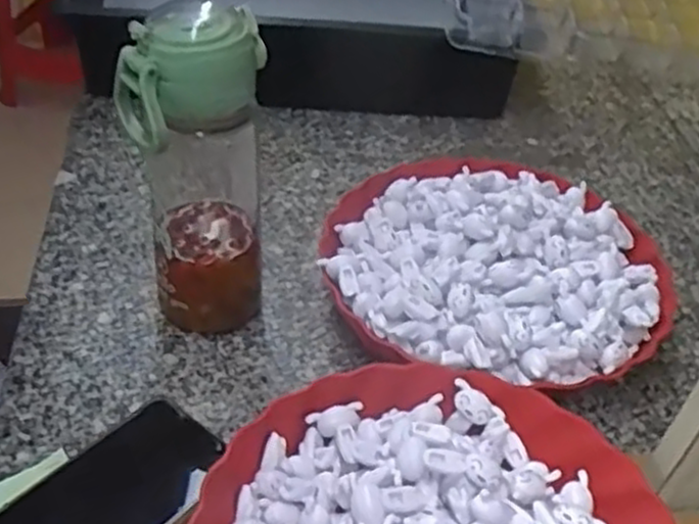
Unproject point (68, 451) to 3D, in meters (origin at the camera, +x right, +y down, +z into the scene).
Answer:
(-0.167, 0.113, 0.459)

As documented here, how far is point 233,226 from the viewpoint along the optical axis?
1.740 feet

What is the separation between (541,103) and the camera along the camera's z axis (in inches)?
32.74

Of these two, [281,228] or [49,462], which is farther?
[281,228]

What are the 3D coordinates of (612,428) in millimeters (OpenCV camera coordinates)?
(172, 110, 518)

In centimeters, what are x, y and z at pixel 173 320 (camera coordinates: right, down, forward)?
(-12.1, 4.0, 54.0)

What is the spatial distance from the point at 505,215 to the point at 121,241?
0.289 meters

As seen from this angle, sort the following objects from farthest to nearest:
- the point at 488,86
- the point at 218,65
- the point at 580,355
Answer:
1. the point at 488,86
2. the point at 580,355
3. the point at 218,65

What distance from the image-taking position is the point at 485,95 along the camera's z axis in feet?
2.566

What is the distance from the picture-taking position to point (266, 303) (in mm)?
578

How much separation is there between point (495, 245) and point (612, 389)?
12.9cm

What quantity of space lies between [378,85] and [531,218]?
0.254 m

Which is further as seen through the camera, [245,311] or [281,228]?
[281,228]

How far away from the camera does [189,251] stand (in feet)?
1.666

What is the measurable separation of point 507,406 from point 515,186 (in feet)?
0.669

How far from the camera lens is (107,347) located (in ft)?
1.730

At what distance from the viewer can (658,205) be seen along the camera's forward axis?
0.715 metres

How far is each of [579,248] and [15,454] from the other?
39.4 centimetres

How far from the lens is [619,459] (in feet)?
1.435

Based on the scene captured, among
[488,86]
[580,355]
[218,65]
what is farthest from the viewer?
[488,86]

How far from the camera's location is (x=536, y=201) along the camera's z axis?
1.954 feet

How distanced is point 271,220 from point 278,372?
0.158 m

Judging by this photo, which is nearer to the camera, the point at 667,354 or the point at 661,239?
the point at 667,354
